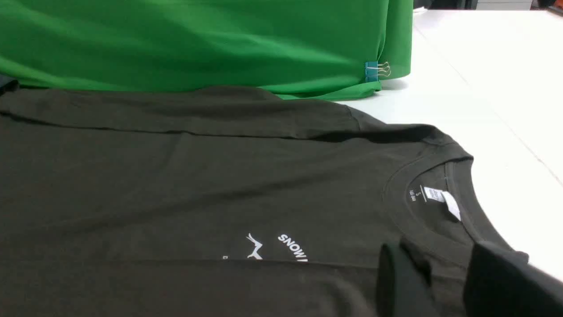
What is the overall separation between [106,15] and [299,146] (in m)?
0.375

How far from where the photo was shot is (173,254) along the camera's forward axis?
0.355m

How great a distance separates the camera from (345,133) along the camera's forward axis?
1.736 feet

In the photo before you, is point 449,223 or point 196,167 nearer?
point 449,223

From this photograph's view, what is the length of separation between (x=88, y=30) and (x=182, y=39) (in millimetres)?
147

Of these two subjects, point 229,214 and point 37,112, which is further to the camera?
point 37,112

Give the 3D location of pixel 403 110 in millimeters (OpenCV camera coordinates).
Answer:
(186, -73, 615)

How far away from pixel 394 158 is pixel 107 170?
1.106ft

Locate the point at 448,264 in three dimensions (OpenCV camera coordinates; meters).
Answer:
(0.140, 0.088, 0.335)

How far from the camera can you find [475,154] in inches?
19.61

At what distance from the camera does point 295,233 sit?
1.232 ft

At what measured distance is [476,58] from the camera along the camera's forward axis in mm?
826

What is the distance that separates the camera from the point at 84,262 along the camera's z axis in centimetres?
35.0

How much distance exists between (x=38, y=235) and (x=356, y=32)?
51.0 centimetres

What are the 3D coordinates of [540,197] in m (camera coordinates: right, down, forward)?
(0.272, 0.041, 0.420)

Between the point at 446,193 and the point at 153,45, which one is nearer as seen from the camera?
the point at 446,193

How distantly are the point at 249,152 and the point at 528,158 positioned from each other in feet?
1.112

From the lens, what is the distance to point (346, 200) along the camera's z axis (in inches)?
16.38

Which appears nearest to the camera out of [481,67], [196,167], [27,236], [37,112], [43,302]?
[43,302]

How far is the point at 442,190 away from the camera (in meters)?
0.425

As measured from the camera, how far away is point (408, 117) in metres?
0.589

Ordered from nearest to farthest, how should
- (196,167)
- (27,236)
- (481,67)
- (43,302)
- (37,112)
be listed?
(43,302), (27,236), (196,167), (37,112), (481,67)

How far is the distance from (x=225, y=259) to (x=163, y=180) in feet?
0.482
